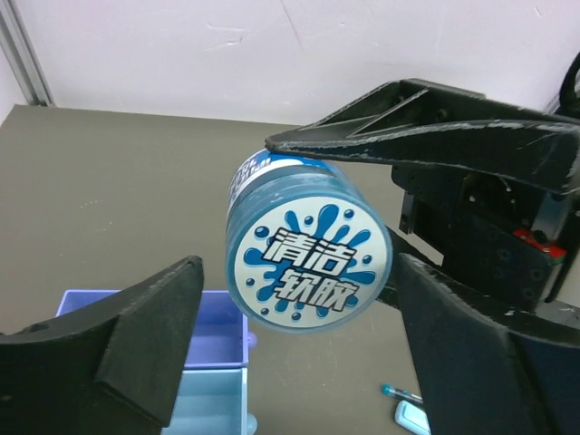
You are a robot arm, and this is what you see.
Report the point-to-point distance between the purple bin at (222, 340) and the round blue jar at (309, 248).
=> approx. 0.294 meters
Let me know whether the round blue jar at (309, 248) exceeds 0.2 meters in width.
=> no
Which one is more distant from the lens: the round blue jar at (309, 248) or the purple bin at (222, 340)?
=> the purple bin
